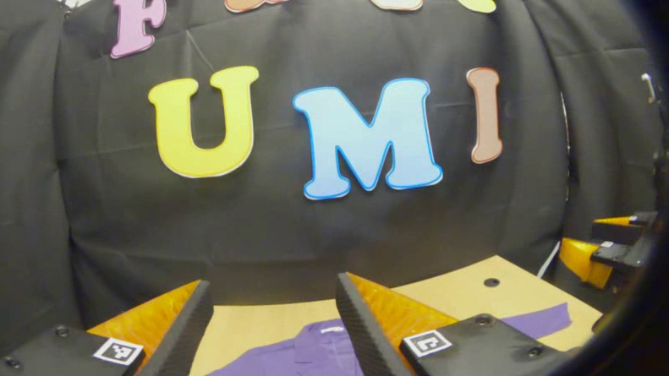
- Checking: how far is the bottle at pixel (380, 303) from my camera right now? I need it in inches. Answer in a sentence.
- No bottle in view, so I can't say.
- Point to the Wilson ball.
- I don't see any Wilson ball in this image.
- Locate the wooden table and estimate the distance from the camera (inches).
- (470, 291), 29.1 in
